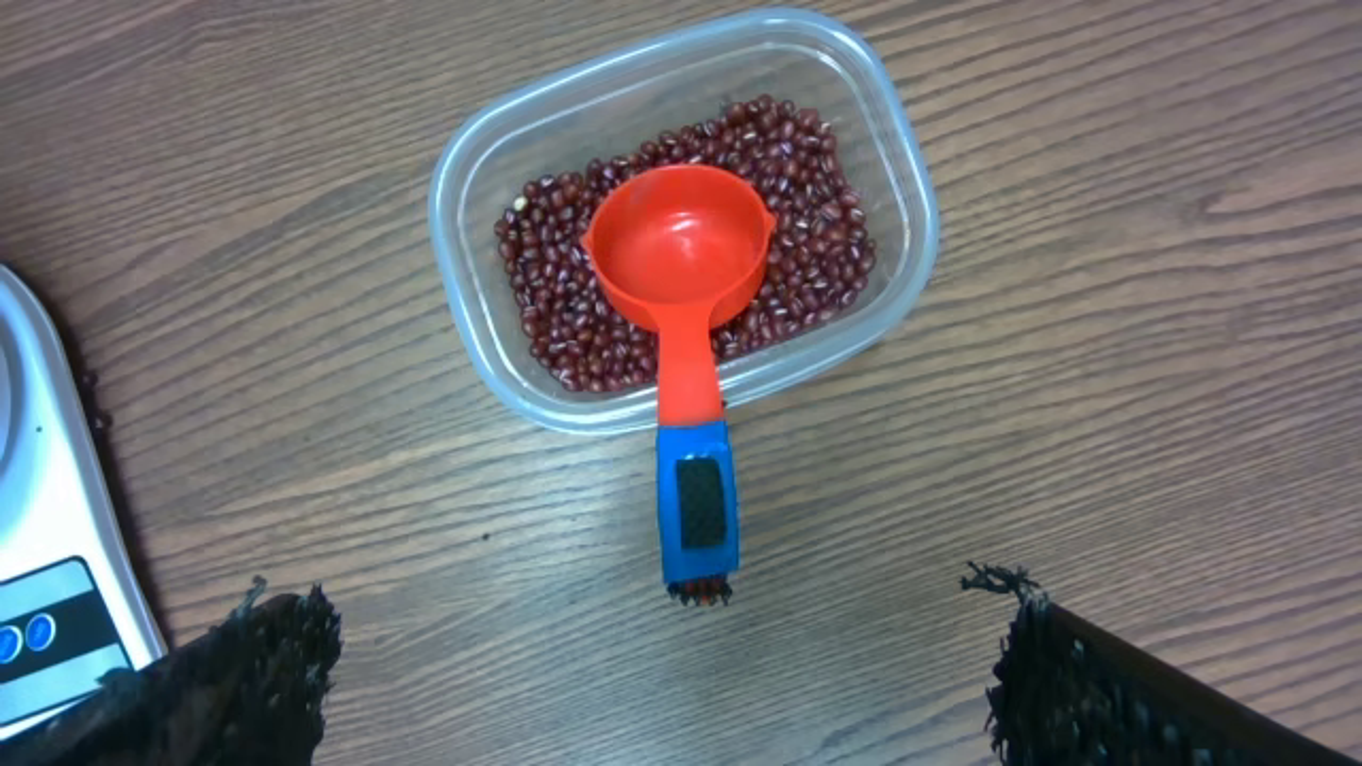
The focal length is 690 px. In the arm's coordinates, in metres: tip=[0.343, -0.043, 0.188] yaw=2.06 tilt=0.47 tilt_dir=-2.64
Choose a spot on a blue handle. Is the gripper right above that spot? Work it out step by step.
Blue handle: at (696, 498)
Spot straight below the gripper: (677, 516)
Offset right in the picture ~ 0.005 m
Offset up in the picture ~ 0.005 m
Picture right, in the arm's axes = (cos(yaw), sin(yaw)) = (cos(2.06), sin(2.06)) = (-0.470, 0.883)
Picture up, in the arm's axes = (-sin(yaw), cos(yaw)) = (-0.883, -0.470)
Move = offset right * picture right + offset up * picture up = 0.005 * (-0.470, 0.883) + 0.005 * (-0.883, -0.470) = (-0.007, 0.002) m
Target = tip + move = (0.343, -0.043) + (-0.007, 0.002) = (0.336, -0.041) m
Distance to move = sqrt((-0.007)**2 + 0.002**2) = 0.007 m
Lined up (within 0.02 m)? 0.007 < 0.02, so yes
